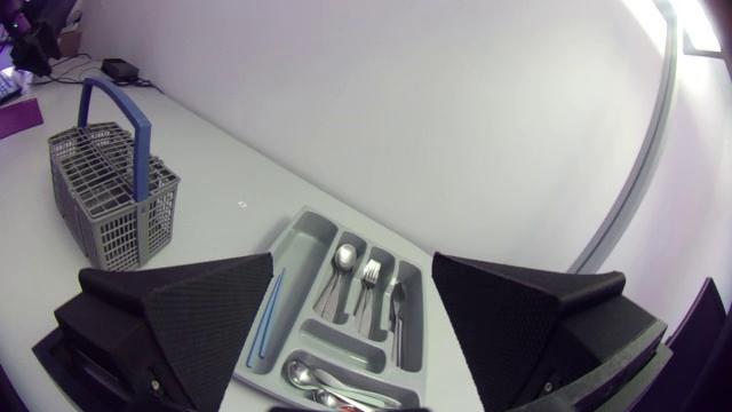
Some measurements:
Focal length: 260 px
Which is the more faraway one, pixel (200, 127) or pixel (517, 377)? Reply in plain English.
I think pixel (200, 127).

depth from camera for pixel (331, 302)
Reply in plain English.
The camera is 40.1 cm from pixel (331, 302).

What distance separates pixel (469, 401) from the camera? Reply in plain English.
31.1 cm.

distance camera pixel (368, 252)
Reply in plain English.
Roughly 48.9 cm.

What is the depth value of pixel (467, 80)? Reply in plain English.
Approximately 59.2 cm.

